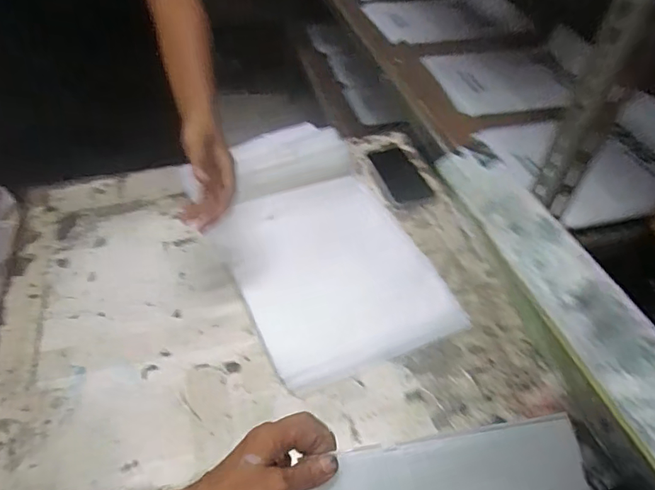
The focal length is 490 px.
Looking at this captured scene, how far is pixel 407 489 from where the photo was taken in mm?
403

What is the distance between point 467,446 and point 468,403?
0.485ft

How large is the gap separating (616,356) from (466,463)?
0.27 m

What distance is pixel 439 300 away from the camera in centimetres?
66.9

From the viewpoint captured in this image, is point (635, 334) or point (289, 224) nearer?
point (635, 334)

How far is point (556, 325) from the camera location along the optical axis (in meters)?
0.21

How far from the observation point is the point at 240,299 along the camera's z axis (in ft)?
2.20

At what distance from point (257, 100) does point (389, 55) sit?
1.29m

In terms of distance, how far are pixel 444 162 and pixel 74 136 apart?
949 mm

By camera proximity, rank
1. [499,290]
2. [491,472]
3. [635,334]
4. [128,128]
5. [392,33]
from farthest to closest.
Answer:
1. [392,33]
2. [128,128]
3. [499,290]
4. [491,472]
5. [635,334]

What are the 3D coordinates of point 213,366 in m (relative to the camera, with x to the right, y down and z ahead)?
(-0.142, 0.151, 0.602)

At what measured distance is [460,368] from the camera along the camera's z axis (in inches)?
23.77

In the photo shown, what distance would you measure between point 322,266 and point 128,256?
29.6 centimetres

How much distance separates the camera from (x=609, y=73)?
0.51m

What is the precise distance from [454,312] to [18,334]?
22.53 inches

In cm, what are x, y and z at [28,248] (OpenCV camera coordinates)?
(-44.7, 0.5, 72.0)

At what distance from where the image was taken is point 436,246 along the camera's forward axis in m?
0.75

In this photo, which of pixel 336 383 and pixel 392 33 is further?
pixel 392 33

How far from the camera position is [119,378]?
1.928 ft

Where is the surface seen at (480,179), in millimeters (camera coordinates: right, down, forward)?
(82, -35, 266)

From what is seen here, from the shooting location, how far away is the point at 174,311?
662 millimetres

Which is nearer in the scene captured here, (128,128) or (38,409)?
(38,409)

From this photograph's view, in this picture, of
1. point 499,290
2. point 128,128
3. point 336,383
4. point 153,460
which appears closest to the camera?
point 153,460
